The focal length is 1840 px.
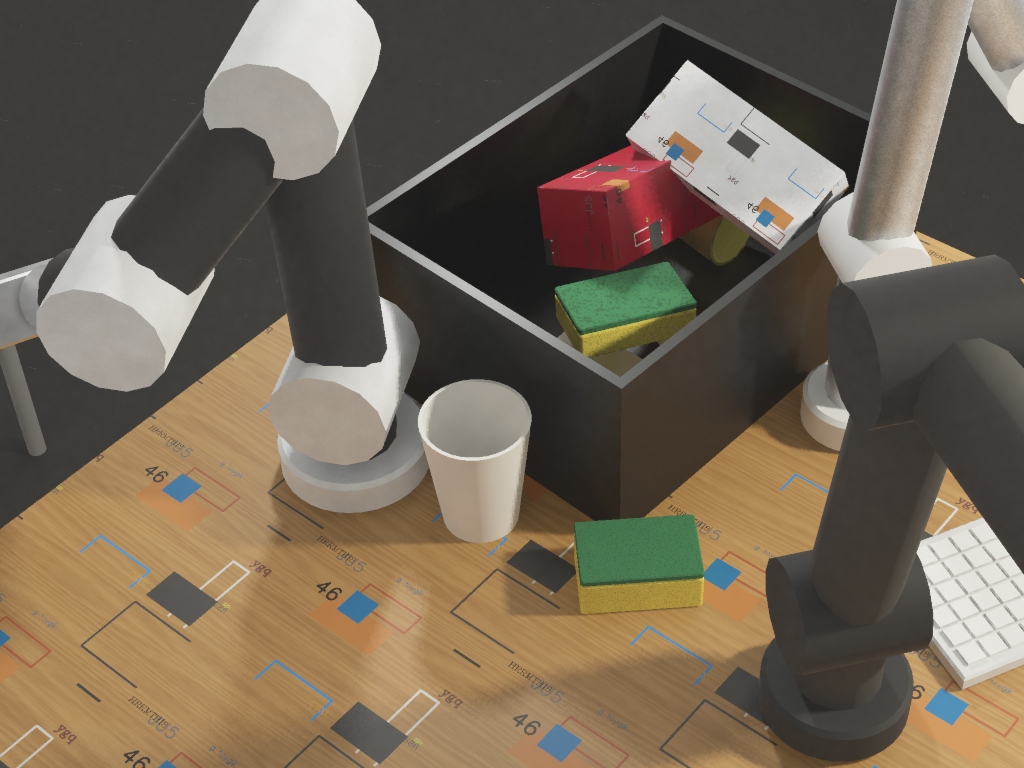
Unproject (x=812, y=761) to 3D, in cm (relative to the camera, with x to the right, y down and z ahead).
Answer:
(21.8, 27.4, 133.5)

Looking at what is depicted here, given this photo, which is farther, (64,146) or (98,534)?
(64,146)

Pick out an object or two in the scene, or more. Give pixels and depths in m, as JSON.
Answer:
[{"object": "sponge", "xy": [638, 564], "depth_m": 1.420}, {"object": "box", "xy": [616, 211], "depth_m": 1.513}]

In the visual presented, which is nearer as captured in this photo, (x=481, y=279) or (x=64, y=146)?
(x=481, y=279)

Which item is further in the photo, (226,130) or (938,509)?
(938,509)

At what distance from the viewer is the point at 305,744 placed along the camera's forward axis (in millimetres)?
1360

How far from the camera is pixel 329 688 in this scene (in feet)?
4.580

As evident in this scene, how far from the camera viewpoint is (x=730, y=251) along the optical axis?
5.678ft

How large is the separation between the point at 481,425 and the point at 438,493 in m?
0.067

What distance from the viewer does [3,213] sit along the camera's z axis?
3301mm

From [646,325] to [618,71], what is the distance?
1.081 ft

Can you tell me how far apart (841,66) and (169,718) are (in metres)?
2.484

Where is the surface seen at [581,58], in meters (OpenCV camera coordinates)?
(0.135, -0.633, 3.584)

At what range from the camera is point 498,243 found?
1690mm

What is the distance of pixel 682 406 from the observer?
146.3 cm

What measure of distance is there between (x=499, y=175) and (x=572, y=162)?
0.104m

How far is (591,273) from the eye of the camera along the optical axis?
67.77 inches

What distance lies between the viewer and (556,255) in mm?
1554
